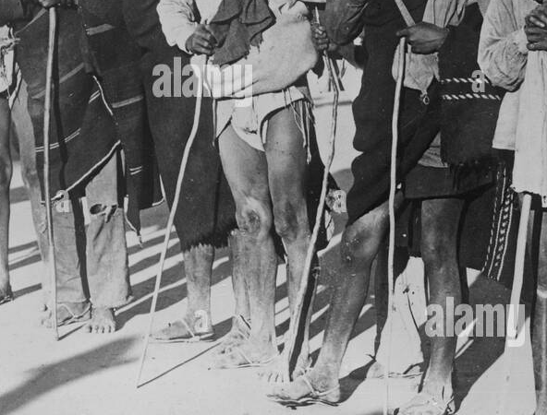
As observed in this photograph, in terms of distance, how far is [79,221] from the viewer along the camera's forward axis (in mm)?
5965

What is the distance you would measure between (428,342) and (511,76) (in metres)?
1.52

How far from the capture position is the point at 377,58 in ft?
16.3

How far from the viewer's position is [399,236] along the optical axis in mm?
5105

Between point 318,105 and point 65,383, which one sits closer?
point 65,383

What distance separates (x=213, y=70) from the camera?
17.1ft

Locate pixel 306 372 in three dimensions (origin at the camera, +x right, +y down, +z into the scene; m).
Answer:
(0.12, 0.63, 5.14)

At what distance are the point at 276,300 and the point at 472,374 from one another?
1230mm

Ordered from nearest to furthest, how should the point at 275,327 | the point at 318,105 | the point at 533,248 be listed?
the point at 533,248
the point at 275,327
the point at 318,105

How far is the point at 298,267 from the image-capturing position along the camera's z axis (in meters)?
5.25

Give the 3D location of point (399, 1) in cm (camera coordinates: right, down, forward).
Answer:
(46, -76, 485)

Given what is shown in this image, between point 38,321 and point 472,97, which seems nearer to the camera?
point 472,97

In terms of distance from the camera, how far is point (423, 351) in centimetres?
557

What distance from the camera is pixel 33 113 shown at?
19.3 feet

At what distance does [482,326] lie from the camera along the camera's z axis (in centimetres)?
576

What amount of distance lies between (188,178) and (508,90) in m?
1.54

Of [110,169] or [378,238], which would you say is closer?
[378,238]

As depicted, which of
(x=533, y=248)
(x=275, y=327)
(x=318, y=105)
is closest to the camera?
(x=533, y=248)

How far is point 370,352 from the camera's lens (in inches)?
218

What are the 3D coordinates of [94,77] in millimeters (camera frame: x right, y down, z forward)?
(-794, -580, 5808)

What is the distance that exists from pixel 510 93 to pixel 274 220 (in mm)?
1145

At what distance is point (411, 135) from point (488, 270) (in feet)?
1.96

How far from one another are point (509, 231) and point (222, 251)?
8.34 ft
